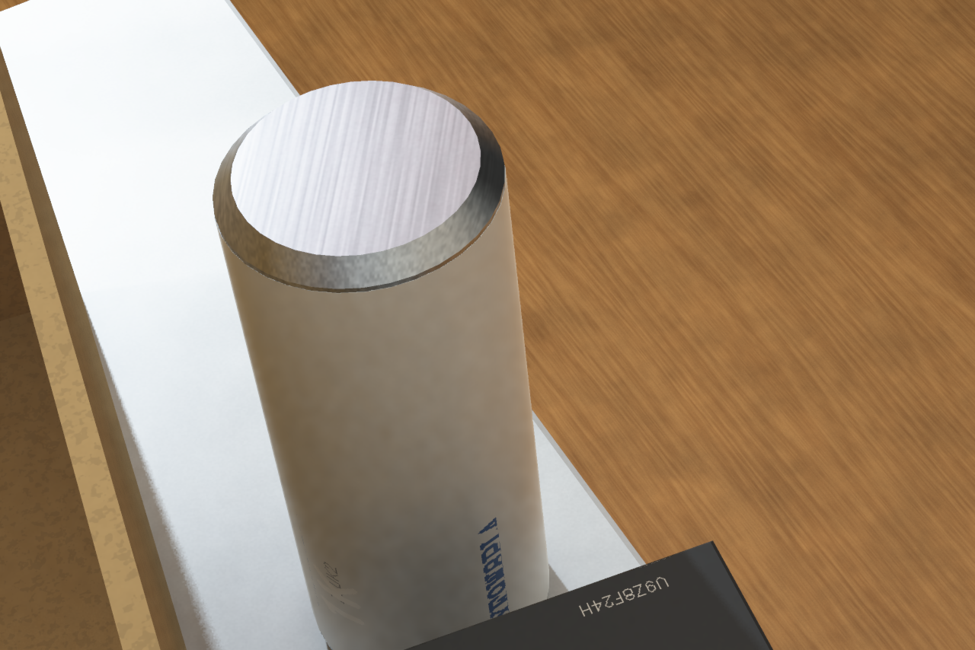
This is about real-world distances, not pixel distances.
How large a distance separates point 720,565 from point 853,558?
3.647 feet

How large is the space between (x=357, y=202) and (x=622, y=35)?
1505 mm

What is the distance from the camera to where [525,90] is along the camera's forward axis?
1832mm

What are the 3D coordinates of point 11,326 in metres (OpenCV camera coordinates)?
(-0.120, 0.000, 0.555)

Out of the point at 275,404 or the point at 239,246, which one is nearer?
the point at 239,246

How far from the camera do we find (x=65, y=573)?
50.1cm

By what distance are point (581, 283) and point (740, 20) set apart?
0.327 metres

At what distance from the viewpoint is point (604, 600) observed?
1.311ft

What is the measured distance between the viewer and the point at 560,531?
1.645ft

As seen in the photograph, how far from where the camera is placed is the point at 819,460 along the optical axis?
1547 mm

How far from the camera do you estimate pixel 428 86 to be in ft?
6.055

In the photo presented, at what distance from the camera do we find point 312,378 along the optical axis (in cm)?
39.9

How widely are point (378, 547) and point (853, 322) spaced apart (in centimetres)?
123.2

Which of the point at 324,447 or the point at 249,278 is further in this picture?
the point at 324,447

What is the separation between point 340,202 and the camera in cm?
38.7

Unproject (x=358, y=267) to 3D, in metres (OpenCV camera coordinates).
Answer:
(-0.022, -0.010, 0.378)

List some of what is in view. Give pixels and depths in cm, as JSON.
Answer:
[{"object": "can", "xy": [388, 358], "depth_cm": 39.2}]

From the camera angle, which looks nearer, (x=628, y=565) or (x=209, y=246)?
(x=628, y=565)
